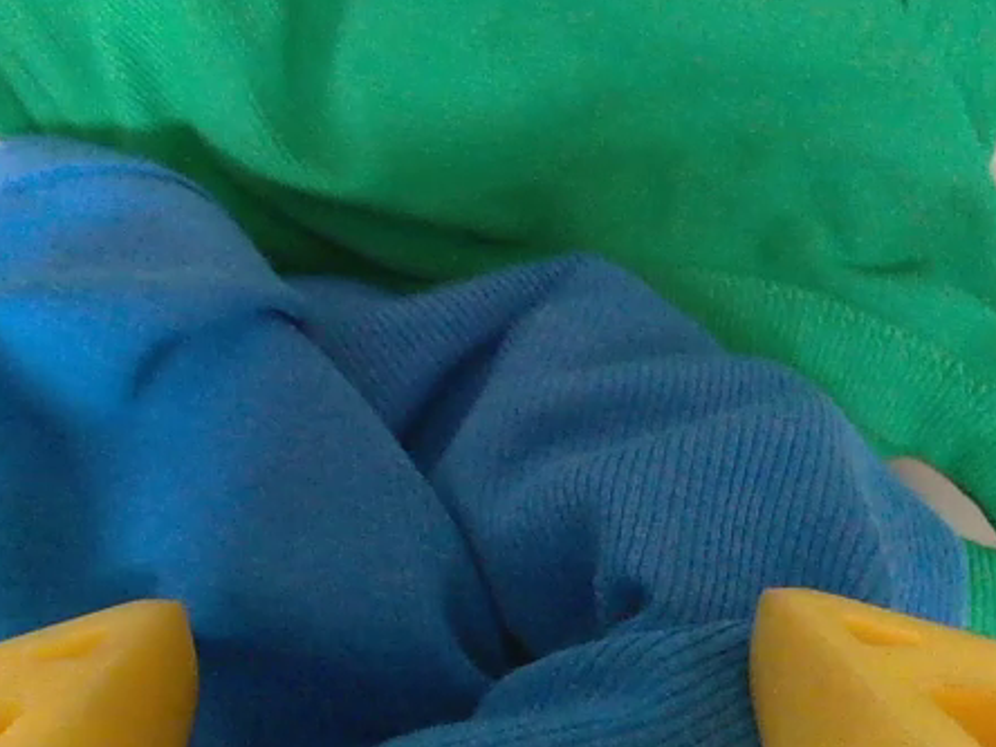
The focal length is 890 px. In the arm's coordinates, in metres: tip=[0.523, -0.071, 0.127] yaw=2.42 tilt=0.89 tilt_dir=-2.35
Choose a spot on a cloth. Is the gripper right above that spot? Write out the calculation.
Cloth: pixel (467, 530)
Spot straight below the gripper: (458, 655)
Gap right in the picture ≈ 0.001 m
Gap up in the picture ≈ 0.017 m
Picture right, in the arm's axes = (cos(yaw), sin(yaw)) = (cos(2.42), sin(2.42)) = (-0.751, 0.661)
Picture up, in the arm's axes = (-sin(yaw), cos(yaw)) = (-0.661, -0.751)
Move = gap right · picture right + gap up · picture up = 0.001 · (-0.751, 0.661) + 0.017 · (-0.661, -0.751) = (-0.012, -0.012) m
Target = tip + move = (0.523, -0.071) + (-0.012, -0.012) = (0.511, -0.083) m
Distance to move = √((-0.012)² + (-0.012)²) = 0.017 m
Lined up (within 0.02 m)? 0.017 < 0.02, so yes
